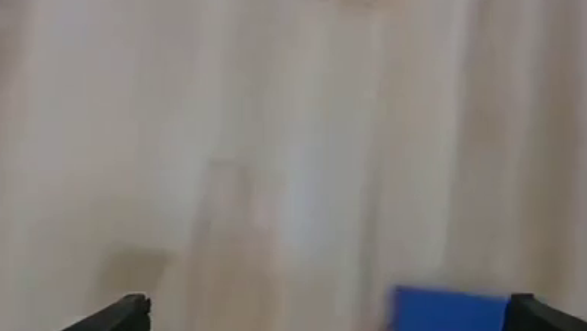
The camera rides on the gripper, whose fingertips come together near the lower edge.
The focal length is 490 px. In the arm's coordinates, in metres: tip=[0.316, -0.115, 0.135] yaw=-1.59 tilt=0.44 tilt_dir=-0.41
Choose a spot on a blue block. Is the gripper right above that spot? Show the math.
Blue block: at (448, 313)
Spot straight below the gripper: (257, 283)
Error right in the picture ≈ 0.097 m
Error up in the picture ≈ -0.015 m
Picture right, in the arm's axes = (cos(yaw), sin(yaw)) = (cos(-1.59), sin(-1.59)) = (-0.019, -1.000)
Picture up, in the arm's axes = (-sin(yaw), cos(yaw)) = (1.000, -0.019)
Move = error right × picture right + error up × picture up = 0.097 × (-0.019, -1.000) + (-0.015) × (1.000, -0.019) = (-0.017, -0.097) m
New position = tip + move = (0.316, -0.115) + (-0.017, -0.097) = (0.299, -0.212) m
Length of the move = √((-0.017)² + (-0.097)²) = 0.098 m
Lined up (within 0.02 m)? 0.098 ≥ 0.02, so no
